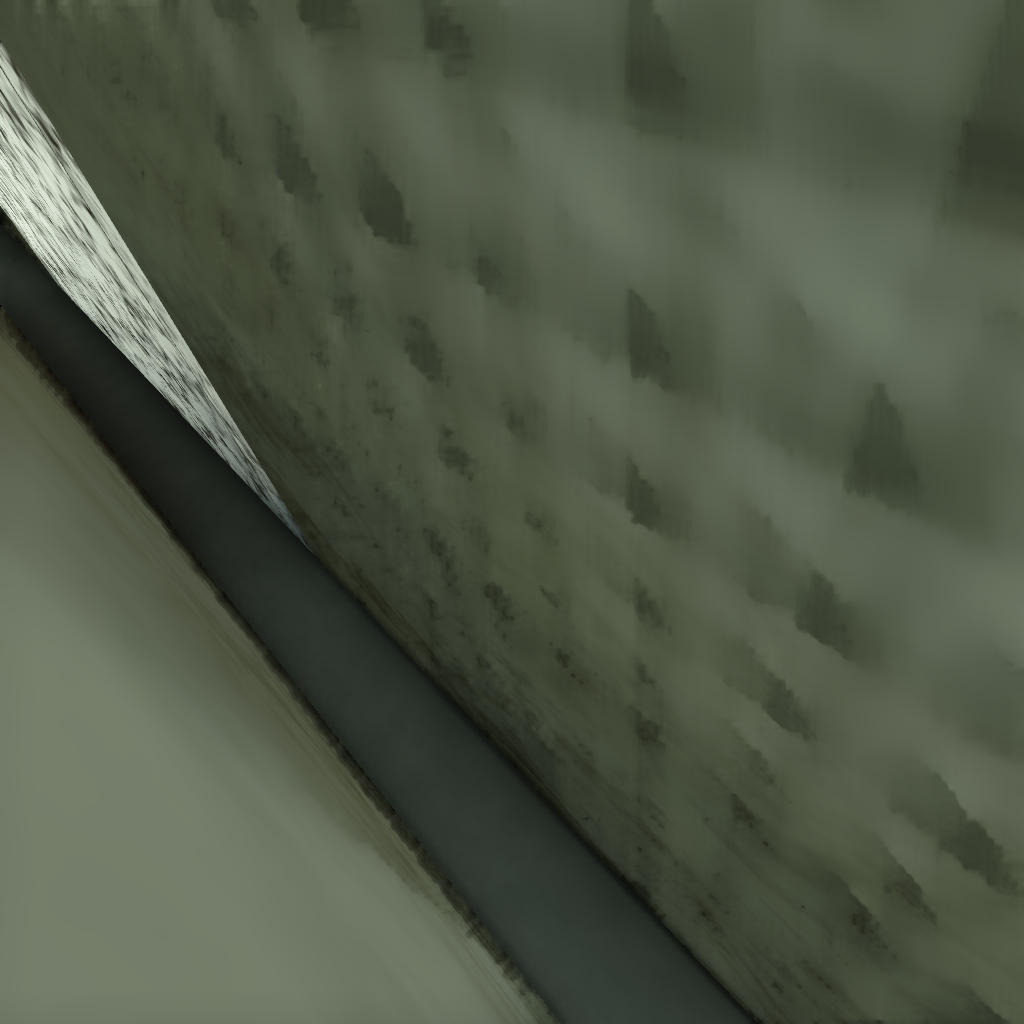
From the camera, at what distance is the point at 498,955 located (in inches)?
15.71

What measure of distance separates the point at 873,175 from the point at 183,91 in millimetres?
238

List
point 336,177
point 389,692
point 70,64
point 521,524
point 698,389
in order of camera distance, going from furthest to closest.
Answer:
1. point 389,692
2. point 70,64
3. point 521,524
4. point 336,177
5. point 698,389

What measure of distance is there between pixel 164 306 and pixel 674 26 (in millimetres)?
535

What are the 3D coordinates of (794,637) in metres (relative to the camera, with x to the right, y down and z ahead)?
(0.063, 0.028, 0.156)

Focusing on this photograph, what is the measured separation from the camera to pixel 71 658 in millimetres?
67

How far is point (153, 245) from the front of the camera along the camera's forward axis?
1.394ft

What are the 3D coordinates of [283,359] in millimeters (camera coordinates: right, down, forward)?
(-116, -77, 353)

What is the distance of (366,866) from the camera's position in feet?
0.504

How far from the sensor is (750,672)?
18.2 centimetres

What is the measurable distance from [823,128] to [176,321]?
546mm

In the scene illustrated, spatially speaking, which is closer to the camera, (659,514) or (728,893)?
(659,514)

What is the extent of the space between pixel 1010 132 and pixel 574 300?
0.265 feet

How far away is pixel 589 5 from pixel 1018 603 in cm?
10.8

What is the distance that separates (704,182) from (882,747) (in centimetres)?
12.7

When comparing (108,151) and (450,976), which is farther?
(108,151)

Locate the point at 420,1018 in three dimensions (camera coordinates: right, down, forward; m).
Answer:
(-0.012, 0.066, 0.091)

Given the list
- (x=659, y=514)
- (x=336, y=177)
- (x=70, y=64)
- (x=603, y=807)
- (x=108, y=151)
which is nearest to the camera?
(x=659, y=514)

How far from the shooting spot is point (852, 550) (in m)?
0.125

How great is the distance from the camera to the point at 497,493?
0.790 feet

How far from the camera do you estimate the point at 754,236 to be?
101 millimetres

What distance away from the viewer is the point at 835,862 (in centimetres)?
21.5
